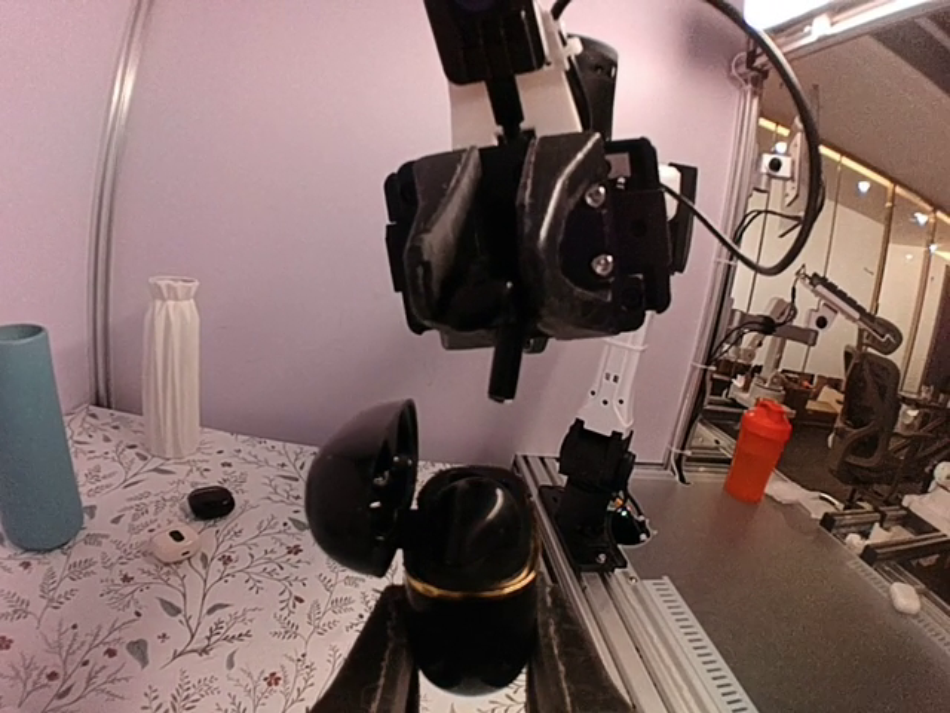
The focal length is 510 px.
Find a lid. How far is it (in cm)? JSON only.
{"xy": [361, 482], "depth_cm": 7.6}
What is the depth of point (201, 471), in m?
0.592
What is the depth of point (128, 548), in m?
0.408
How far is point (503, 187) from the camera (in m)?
0.154
